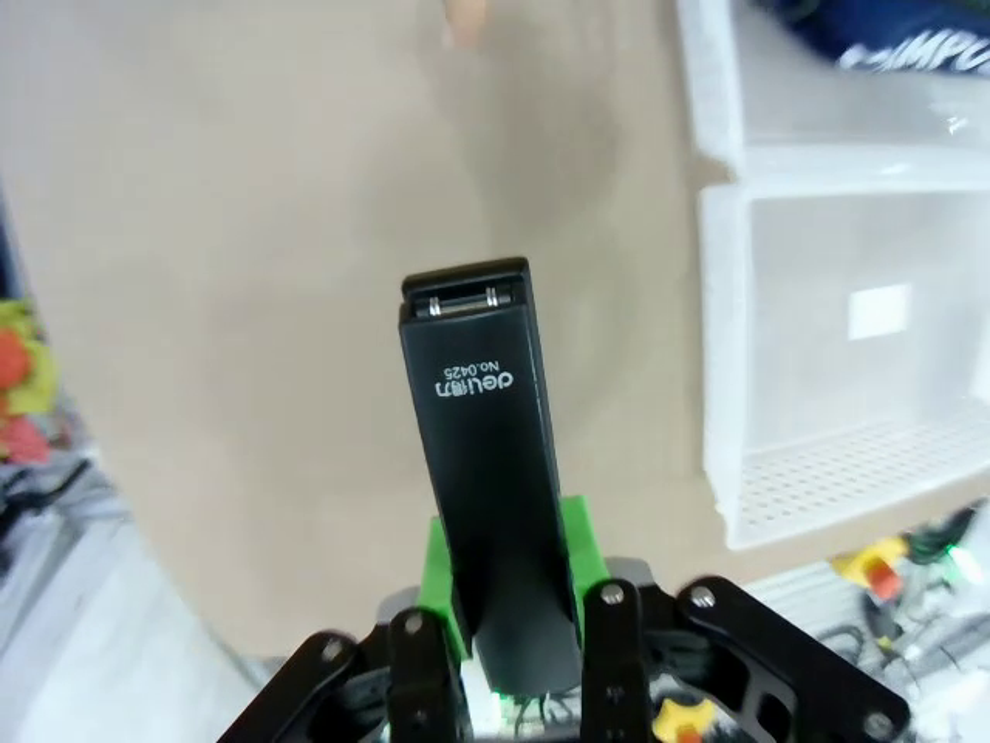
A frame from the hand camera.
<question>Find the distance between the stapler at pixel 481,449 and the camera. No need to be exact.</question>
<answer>Roughly 117 millimetres from the viewpoint.</answer>
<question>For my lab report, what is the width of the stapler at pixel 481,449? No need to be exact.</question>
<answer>27 millimetres, roughly.</answer>
